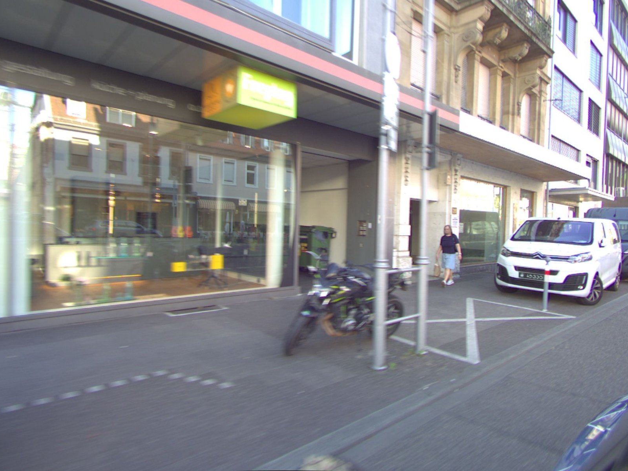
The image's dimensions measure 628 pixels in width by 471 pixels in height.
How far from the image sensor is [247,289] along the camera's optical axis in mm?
7002

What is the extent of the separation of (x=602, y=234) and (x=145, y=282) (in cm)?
1011

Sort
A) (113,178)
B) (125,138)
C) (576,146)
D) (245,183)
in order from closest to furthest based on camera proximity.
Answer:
(125,138), (113,178), (245,183), (576,146)

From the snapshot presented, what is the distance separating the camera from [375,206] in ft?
31.2

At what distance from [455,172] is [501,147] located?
4.50ft

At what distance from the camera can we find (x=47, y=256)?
23.4ft

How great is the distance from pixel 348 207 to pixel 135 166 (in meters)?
6.25

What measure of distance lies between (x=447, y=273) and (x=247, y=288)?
5690 mm

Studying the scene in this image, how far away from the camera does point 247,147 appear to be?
332 inches

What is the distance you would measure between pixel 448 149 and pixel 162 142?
7866 millimetres

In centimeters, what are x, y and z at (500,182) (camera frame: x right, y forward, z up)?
(693, 1509, 192)

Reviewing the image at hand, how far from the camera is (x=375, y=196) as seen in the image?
951cm

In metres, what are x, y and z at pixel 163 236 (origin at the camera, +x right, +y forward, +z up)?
(-3.55, 8.94, -0.02)

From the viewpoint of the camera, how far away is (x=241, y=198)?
14142 mm

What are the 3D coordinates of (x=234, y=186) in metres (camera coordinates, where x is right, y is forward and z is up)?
(-2.97, 14.28, 1.77)

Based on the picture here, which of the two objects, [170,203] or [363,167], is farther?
[170,203]

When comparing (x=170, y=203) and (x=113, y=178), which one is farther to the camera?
(x=170, y=203)

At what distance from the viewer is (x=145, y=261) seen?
829 centimetres

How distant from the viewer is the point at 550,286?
8.36m

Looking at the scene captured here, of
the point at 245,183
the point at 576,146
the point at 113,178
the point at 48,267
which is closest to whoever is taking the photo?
the point at 48,267

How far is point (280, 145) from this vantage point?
779 cm

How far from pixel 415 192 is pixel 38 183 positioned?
1003 centimetres

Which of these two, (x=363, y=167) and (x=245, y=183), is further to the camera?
(x=245, y=183)
